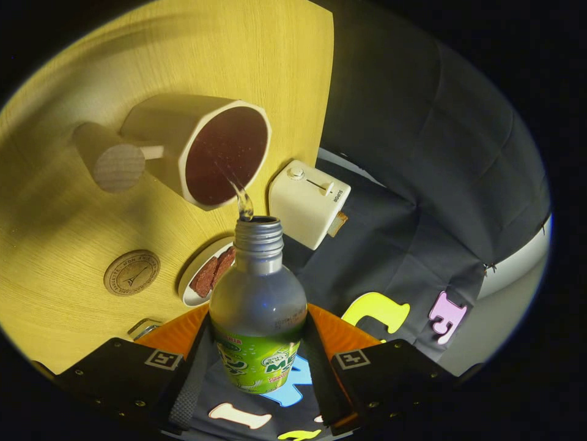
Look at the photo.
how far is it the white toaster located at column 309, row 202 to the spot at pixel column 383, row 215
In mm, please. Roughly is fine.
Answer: 632
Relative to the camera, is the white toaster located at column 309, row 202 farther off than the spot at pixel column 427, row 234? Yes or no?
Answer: no
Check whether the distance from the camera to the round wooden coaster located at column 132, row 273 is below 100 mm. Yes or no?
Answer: no
